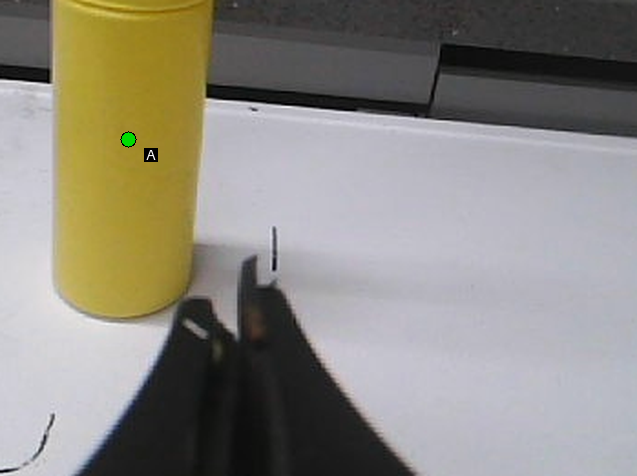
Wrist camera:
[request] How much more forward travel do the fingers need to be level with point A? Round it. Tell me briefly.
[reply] 9 inches.
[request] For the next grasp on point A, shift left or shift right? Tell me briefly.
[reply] Left for point A.
